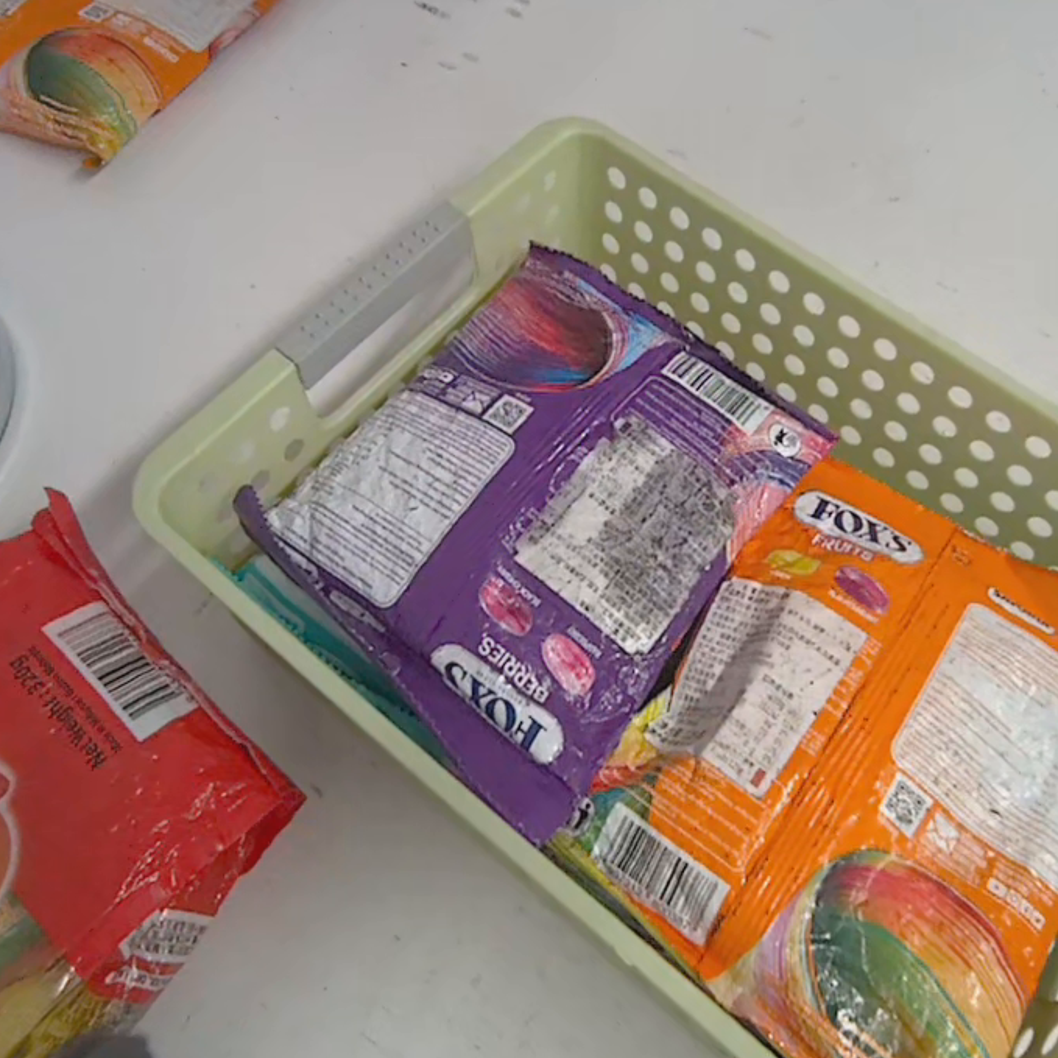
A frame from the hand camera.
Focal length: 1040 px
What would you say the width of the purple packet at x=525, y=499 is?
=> 11.9 cm
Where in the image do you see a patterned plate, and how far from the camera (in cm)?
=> I'd need a view that shows the patterned plate, and this one doesn't.
